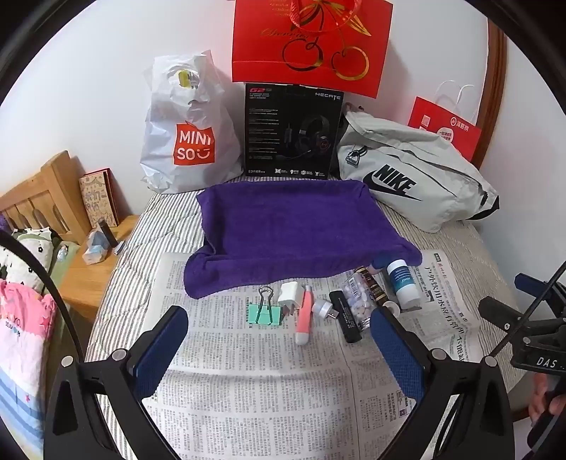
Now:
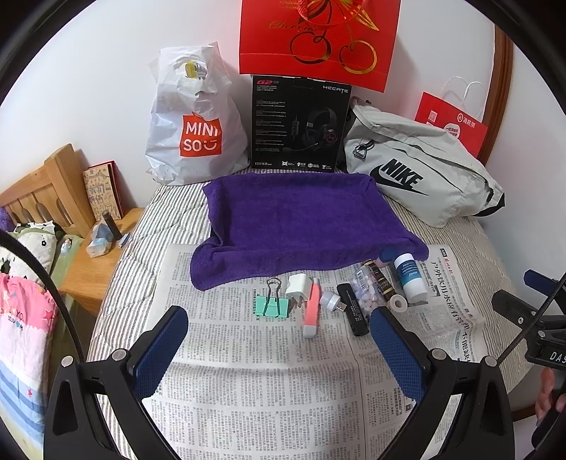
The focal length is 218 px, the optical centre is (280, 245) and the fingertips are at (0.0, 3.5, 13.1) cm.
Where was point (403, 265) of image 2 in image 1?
[396, 272]
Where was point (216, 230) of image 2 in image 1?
[209, 238]
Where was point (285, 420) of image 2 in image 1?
[278, 426]
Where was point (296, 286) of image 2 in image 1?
[288, 294]
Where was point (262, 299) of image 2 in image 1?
[254, 307]
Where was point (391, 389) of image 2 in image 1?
[384, 394]
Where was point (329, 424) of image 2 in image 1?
[322, 430]
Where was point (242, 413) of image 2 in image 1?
[236, 419]
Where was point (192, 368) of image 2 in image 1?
[186, 375]
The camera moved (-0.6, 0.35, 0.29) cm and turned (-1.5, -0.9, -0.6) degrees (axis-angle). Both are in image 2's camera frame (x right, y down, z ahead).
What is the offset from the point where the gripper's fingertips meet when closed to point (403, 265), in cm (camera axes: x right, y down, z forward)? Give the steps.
Match in image 1: (396, 272)
Lens distortion: too large to triangulate
Depth ≈ 29.8 cm
Right of the camera ≈ 19.2 cm
Down from the camera ≈ 3.1 cm
Offset = (right, down, depth) - fingertips = (19.2, 3.1, 29.8) - (0.0, 3.5, 13.1) = (19.2, -0.4, 16.7) cm
Between the fingers? no
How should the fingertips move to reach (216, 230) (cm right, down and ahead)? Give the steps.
Match in image 1: (209, 238)
Lens distortion: small
With the camera's turn undone = (209, 238) rotated by (1.5, 0.9, 0.6) degrees = (213, 232)
Shift in x = 213 - 216 = -3 px, too small to triangulate
Depth ≈ 31.9 cm
Right of the camera ≈ -9.6 cm
Down from the camera ≈ -2.4 cm
Offset = (right, down, depth) - fingertips = (-9.6, -2.4, 31.9) - (0.0, 3.5, 13.1) = (-9.6, -5.9, 18.8) cm
Between the fingers? no
